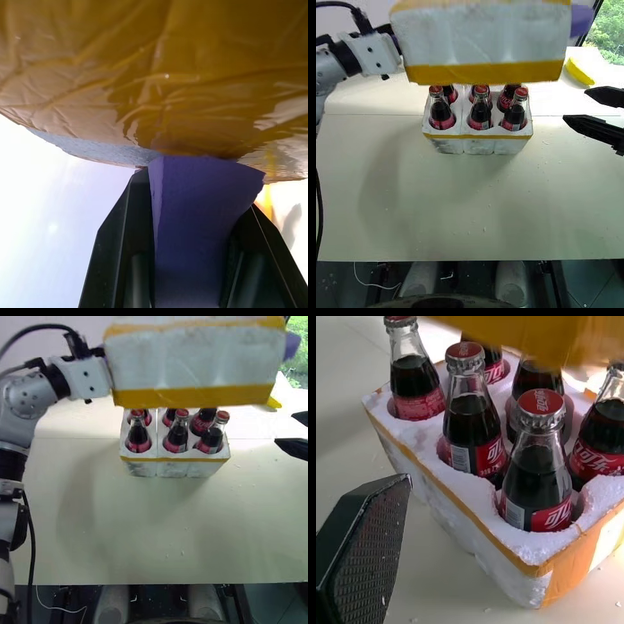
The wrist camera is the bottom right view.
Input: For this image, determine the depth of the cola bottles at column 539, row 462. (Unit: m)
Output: 0.198 m
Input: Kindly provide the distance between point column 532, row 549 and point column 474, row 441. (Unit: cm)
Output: 9.0 cm
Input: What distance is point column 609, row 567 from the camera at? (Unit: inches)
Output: 11.5 in
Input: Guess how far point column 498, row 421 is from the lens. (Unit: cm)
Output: 27.0 cm
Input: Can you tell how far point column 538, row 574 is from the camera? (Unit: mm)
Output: 217 mm
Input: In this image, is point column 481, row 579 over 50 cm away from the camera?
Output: no
